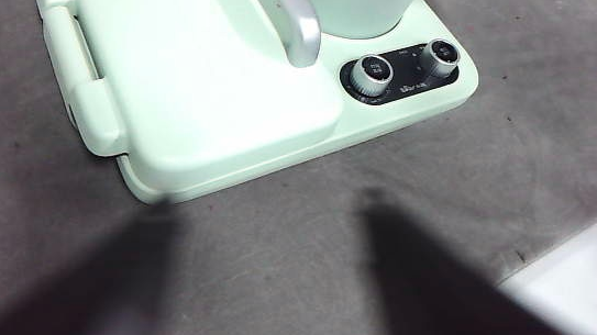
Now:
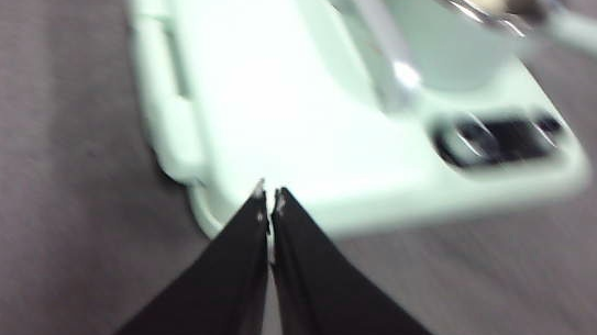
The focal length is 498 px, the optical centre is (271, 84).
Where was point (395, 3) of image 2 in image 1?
out of view
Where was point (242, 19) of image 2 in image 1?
out of view
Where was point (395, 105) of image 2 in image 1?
[302, 57]
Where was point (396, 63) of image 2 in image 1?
[299, 18]
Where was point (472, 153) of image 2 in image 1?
[378, 86]
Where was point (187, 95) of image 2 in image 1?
[103, 75]
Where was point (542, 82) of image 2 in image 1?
[448, 17]
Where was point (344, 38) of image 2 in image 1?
[251, 1]
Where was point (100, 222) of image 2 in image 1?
[37, 208]
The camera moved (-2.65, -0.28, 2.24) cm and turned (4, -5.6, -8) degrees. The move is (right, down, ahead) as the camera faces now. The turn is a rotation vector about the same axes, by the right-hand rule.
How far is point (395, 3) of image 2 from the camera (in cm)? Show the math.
In image 1: out of view, so can't triangulate
Estimated depth ≈ 41.5 cm
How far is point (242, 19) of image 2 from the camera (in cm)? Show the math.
In image 1: out of view, so can't triangulate
Estimated depth ≈ 38.3 cm
